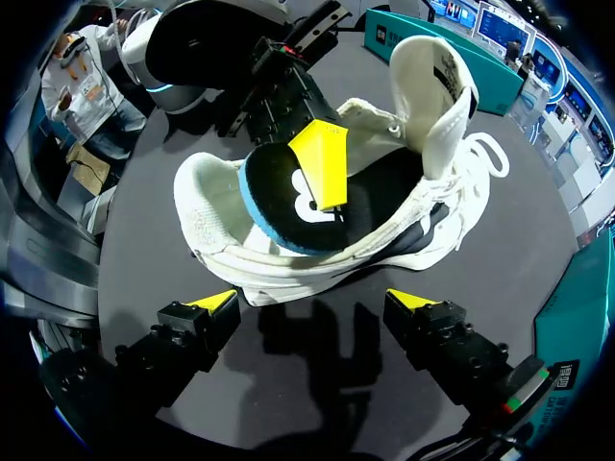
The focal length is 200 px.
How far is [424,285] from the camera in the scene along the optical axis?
16.5cm

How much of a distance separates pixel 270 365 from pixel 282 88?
20.3 cm

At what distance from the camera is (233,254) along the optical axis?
9.1cm

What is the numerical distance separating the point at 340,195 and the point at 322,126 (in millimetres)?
32

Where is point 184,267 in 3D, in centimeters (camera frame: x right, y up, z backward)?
(-13.6, -4.9, -18.1)

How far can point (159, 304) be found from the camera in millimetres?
163

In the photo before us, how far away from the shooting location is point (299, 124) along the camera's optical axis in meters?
0.09

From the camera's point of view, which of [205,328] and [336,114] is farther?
[336,114]

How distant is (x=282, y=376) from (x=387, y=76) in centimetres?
52.8

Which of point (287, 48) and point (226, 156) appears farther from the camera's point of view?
point (226, 156)

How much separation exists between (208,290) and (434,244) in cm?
20.9

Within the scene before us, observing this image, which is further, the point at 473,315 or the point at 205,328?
the point at 473,315

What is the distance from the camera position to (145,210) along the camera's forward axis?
0.21 metres

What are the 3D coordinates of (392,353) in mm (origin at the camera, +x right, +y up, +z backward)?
(71, -116, -141)

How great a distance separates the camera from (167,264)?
0.18 meters

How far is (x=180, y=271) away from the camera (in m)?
0.18

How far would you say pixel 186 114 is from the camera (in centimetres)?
30.5
